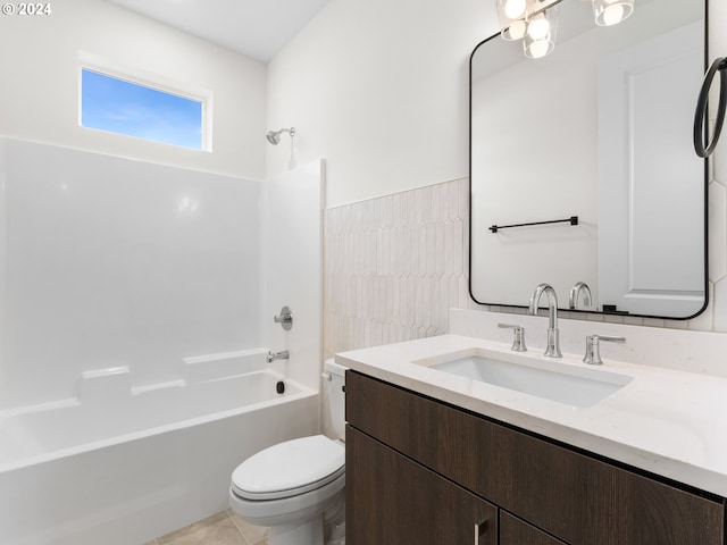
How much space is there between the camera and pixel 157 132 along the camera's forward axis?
2510mm

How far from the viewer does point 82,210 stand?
2154 mm

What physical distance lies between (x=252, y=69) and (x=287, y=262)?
5.12 ft

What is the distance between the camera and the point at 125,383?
87.3 inches

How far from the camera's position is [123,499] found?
1.57 metres

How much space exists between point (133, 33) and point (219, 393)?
2.41 meters

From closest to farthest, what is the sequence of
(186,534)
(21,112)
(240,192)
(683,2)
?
(683,2) → (186,534) → (21,112) → (240,192)

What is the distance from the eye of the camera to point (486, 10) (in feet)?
4.48

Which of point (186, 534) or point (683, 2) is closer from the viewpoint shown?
point (683, 2)

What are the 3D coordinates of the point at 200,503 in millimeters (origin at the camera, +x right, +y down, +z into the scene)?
(-787, 1116, 1759)

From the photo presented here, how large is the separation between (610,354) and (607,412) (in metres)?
0.47

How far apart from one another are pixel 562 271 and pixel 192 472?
1831 millimetres

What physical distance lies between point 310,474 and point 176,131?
96.0 inches

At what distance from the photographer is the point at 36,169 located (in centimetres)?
203

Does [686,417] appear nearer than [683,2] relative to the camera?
Yes

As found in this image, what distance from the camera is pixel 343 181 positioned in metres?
2.05

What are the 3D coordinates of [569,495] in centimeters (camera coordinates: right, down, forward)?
(33, 36, 59)

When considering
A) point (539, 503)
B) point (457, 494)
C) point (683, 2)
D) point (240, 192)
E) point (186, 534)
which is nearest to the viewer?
point (539, 503)

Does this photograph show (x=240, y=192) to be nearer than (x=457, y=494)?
No

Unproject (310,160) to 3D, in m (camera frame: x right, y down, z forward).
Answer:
(-0.34, -0.72, 2.34)

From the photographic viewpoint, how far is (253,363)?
2.68m

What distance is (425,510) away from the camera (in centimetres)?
83

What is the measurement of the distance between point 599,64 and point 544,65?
7.0 inches
